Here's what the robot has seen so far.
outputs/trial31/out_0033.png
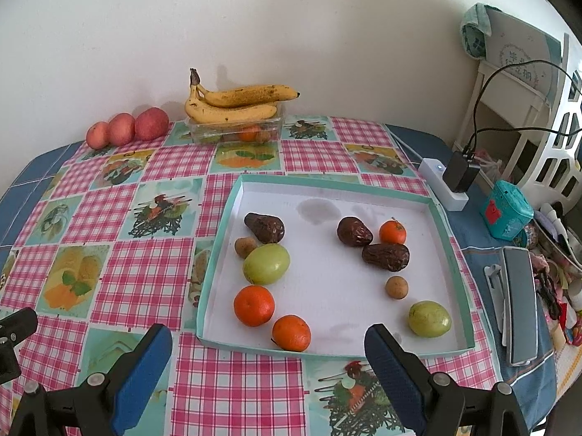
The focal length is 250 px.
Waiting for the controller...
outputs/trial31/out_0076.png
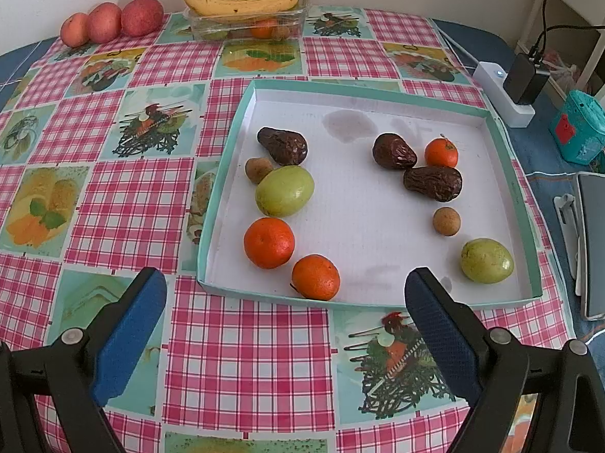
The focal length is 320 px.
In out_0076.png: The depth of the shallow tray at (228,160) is 282 millimeters.
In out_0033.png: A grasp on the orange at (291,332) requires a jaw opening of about 35 millimeters.
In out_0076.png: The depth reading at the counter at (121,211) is 275 millimeters.
